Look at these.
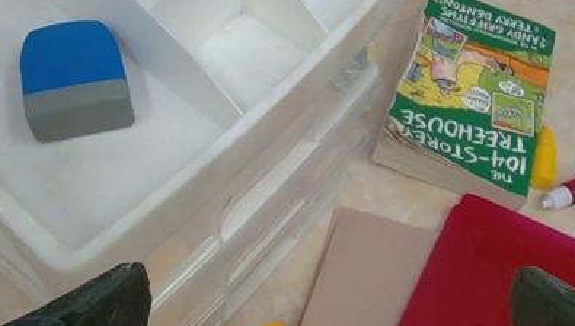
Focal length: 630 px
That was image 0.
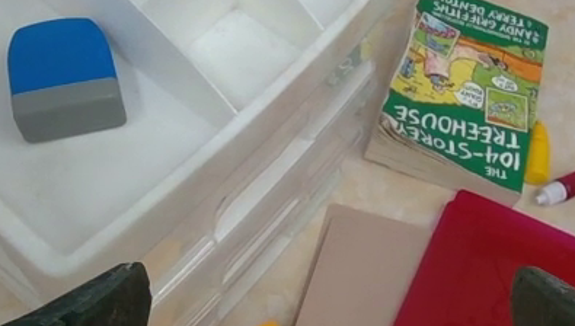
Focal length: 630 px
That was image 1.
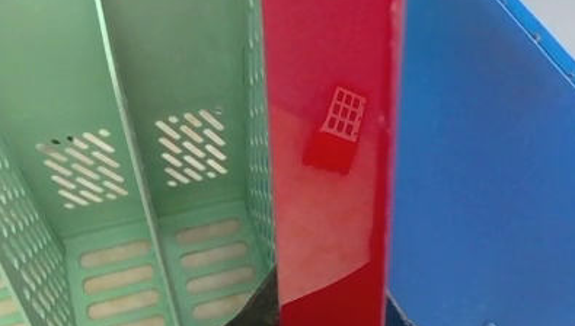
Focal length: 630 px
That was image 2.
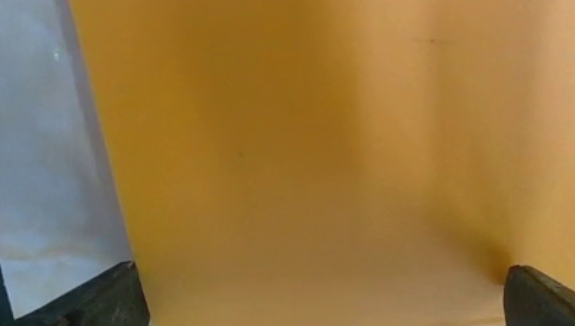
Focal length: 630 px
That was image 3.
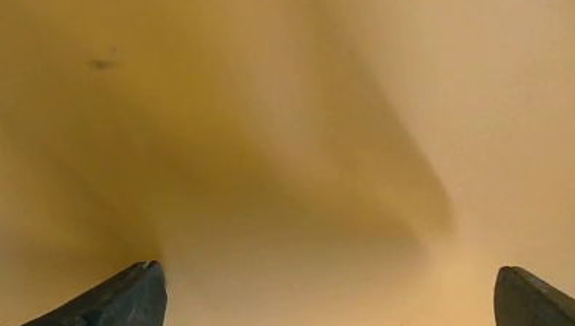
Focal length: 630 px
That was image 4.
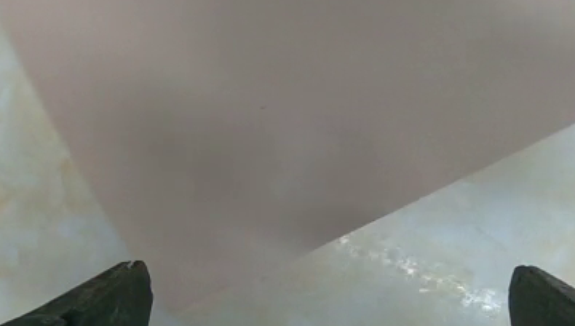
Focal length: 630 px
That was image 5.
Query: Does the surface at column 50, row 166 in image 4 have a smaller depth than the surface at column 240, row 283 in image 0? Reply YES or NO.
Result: YES
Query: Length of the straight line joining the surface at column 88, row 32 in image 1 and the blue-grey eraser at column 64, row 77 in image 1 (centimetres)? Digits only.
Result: 2.7
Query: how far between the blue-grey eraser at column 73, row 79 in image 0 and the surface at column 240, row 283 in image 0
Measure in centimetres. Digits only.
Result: 19.6
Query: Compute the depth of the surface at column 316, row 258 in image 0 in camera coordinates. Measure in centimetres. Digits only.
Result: 48.3
